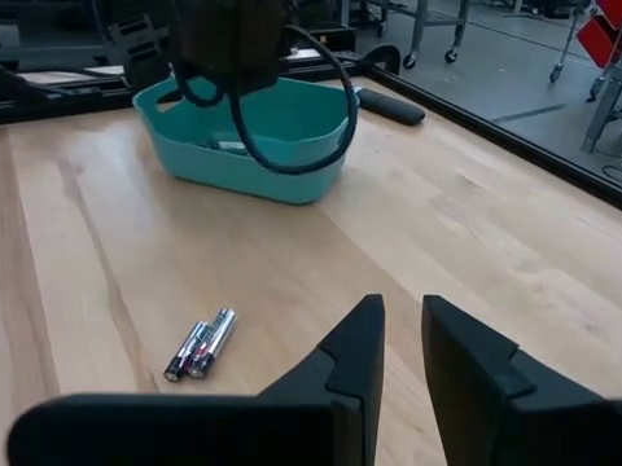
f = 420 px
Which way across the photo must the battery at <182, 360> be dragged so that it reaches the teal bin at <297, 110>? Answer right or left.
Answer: right
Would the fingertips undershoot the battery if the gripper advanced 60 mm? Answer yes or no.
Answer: yes
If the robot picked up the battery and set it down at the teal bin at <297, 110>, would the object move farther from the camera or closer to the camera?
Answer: farther
